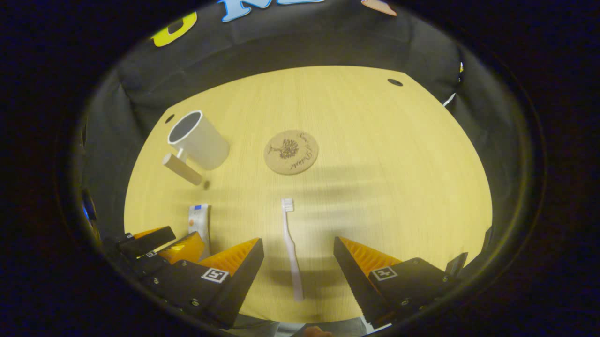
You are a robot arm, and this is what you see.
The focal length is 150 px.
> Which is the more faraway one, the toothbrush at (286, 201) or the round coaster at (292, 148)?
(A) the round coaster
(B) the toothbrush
(A)
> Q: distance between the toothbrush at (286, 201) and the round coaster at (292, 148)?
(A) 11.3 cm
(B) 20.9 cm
(A)
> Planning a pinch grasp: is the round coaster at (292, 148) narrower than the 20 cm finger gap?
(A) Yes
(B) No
(A)
